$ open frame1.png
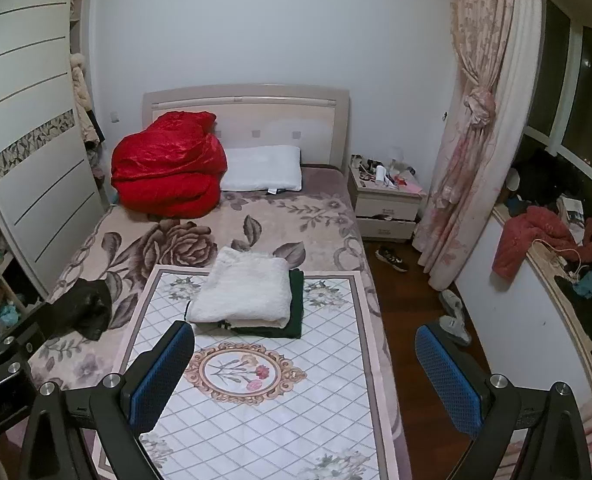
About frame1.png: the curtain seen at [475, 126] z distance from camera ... 3.2ft.
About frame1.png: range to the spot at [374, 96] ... 4.8ft.
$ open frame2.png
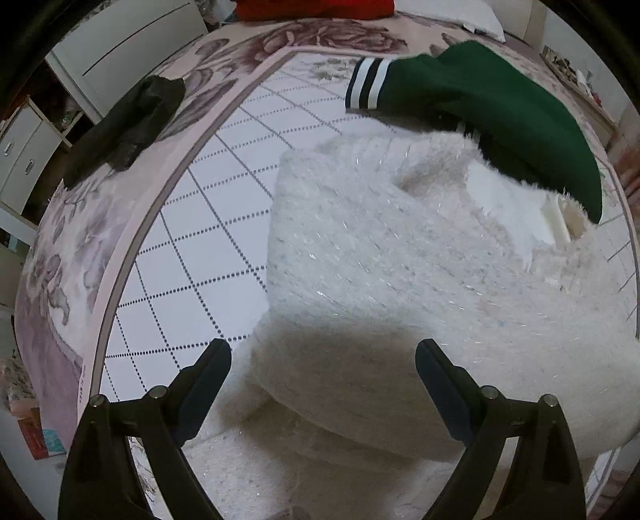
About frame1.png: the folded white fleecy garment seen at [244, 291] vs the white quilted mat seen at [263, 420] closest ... The white quilted mat.
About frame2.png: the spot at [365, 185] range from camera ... 0.6ft.
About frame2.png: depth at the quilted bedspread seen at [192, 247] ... 0.7ft.
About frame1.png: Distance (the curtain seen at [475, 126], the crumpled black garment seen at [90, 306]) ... 5.9ft.
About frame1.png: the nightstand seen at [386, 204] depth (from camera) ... 5.3ft.
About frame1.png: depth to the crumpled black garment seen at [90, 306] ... 2.4ft.
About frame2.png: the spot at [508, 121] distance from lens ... 0.6ft.
